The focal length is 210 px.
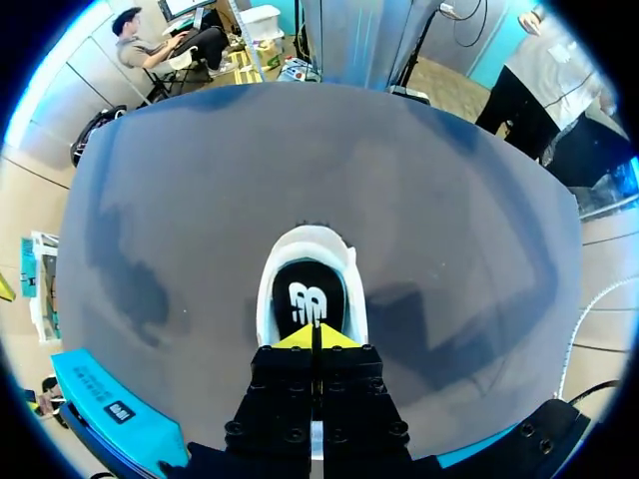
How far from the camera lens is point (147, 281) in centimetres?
24.9

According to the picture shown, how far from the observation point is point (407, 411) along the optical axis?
213 mm

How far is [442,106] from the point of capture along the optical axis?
44.69 inches

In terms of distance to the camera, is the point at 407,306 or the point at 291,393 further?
the point at 407,306

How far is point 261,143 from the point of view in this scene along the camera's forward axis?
273 millimetres

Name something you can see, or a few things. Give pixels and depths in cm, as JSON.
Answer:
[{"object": "dark insole", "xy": [306, 299], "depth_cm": 16.2}]

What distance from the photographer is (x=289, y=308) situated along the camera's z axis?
163 mm

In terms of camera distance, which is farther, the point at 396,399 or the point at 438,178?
the point at 438,178

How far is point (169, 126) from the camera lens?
0.950 feet

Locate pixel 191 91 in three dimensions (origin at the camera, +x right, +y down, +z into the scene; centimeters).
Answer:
(-110.9, -134.7, 123.2)

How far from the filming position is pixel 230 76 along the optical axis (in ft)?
4.060

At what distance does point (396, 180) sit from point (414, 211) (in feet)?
0.157

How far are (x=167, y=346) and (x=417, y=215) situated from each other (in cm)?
41.1

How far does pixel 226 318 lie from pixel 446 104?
186.6 centimetres

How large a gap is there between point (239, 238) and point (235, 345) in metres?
0.140

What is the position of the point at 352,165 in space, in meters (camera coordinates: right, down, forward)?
(0.047, -0.106, 0.264)

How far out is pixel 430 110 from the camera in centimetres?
27.8

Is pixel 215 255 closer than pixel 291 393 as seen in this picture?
No
